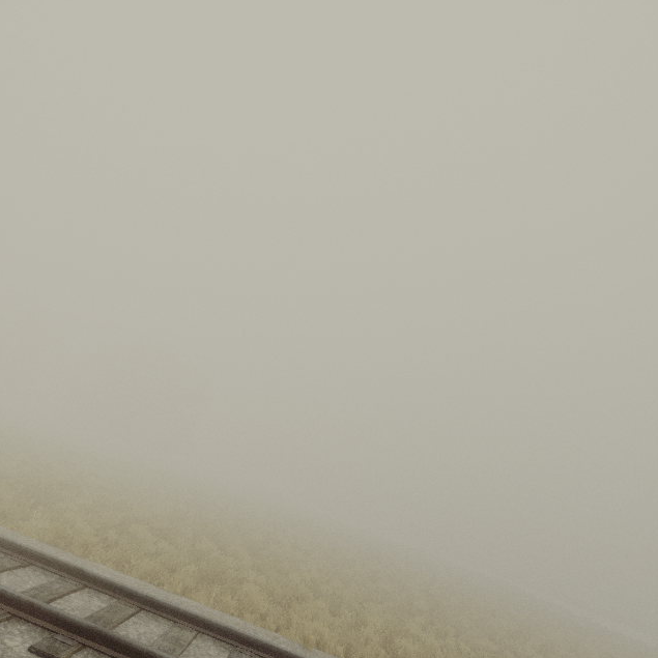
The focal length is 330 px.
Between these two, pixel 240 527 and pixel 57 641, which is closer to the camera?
pixel 57 641

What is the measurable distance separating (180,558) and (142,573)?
2.77m

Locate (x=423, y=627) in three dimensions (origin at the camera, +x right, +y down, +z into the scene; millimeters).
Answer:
(2974, 9450, 10455)

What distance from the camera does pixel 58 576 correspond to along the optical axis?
5892 mm

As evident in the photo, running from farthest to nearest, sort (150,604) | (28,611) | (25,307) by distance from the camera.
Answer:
(25,307)
(150,604)
(28,611)

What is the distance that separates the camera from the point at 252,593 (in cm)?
867

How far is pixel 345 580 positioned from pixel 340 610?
3.92 metres

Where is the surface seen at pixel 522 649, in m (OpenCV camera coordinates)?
(8.04, 13.33, 13.74)

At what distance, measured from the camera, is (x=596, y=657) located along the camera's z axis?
16.0 meters

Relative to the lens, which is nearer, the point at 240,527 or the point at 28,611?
the point at 28,611

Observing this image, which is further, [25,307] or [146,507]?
[25,307]

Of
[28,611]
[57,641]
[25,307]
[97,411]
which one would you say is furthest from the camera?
[25,307]
